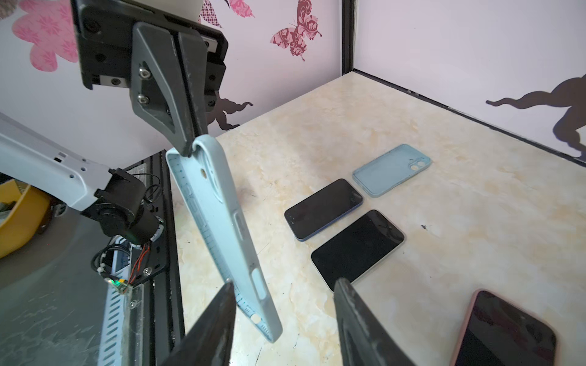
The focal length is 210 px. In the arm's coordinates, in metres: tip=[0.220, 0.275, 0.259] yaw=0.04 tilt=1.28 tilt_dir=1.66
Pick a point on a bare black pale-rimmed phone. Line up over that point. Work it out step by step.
Bare black pale-rimmed phone: at (357, 245)
Spot straight below the gripper: (318, 362)
Gap right in the image ≈ 0.082 m
Gap up in the image ≈ 0.133 m
Image right, in the arm's axes = (cos(yaw), sin(yaw)) = (cos(0.04), sin(0.04)) = (0.999, 0.040)
Image up, in the arm's axes = (-sin(yaw), cos(yaw)) = (-0.040, 0.999)
Move = gap right × image right + gap up × image up = 0.082 × (0.999, 0.040) + 0.133 × (-0.040, 0.999) = (0.077, 0.136) m
New position = tip + move = (0.220, 0.275) + (0.077, 0.136) = (0.297, 0.411) m
Distance to move = √(0.077² + 0.136²) = 0.156 m
Already lined up (within 0.02 m)? 0.156 ≥ 0.02, so no
